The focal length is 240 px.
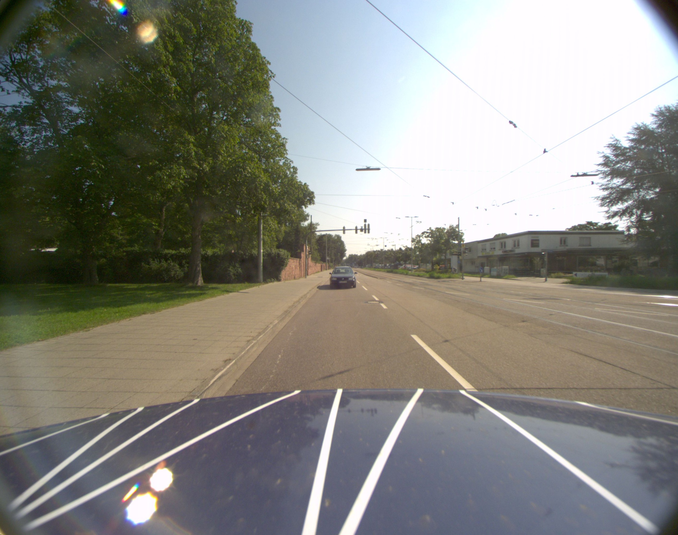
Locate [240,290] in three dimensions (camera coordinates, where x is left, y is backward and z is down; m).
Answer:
(5.41, -12.91, 1.12)

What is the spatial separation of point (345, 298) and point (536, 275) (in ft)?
102

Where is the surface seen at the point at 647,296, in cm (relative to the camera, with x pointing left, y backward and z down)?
(-1563, -1212, 135)

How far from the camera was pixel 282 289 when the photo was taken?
1404cm

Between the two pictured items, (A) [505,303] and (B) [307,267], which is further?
(B) [307,267]

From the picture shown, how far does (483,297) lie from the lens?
11.6 m

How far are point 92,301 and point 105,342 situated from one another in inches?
263

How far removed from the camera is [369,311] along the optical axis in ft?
26.3

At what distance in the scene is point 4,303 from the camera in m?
8.43

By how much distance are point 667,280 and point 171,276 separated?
1446 inches

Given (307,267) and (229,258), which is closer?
(229,258)

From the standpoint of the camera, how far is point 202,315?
23.4ft

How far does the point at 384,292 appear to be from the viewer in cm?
1317

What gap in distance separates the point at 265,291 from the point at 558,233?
44731 millimetres

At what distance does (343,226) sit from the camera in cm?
2686

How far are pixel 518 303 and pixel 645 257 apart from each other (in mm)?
33134

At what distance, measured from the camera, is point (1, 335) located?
4879mm

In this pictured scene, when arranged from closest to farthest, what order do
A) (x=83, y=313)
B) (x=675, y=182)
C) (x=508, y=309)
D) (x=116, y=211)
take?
1. (x=83, y=313)
2. (x=508, y=309)
3. (x=116, y=211)
4. (x=675, y=182)

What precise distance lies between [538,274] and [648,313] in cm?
2814

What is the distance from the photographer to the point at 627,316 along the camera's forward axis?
7484 mm

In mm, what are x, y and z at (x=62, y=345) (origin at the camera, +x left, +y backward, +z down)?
(5269, -4516, 1437)

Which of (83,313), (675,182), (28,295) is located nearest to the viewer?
(83,313)

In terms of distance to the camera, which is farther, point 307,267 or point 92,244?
point 307,267
